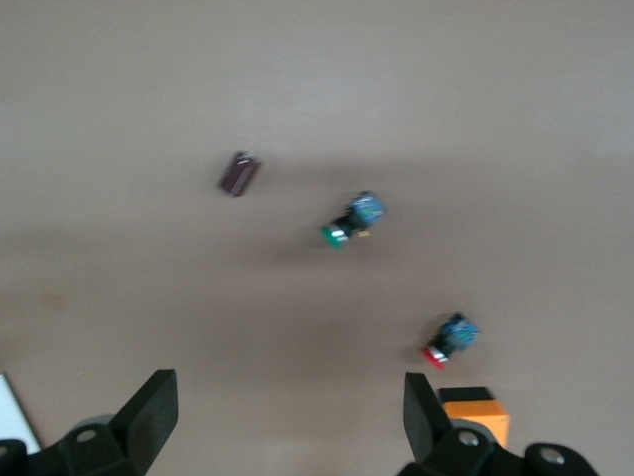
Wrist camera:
the surface at (424,18) depth estimate (inches) ... 17.5
the surface at (268,15) depth from viewpoint (inches) ... 17.4
distance from the surface at (310,203) to the surface at (268,15) (inches) ... 8.8
the surface at (576,141) ↔ the surface at (424,18) distance (inches) ... 9.7
measured depth of the surface at (576,141) (inches) ... 19.0
nearest to cam (the surface at (52,310)|the surface at (535,70)) ... surface at (535,70)
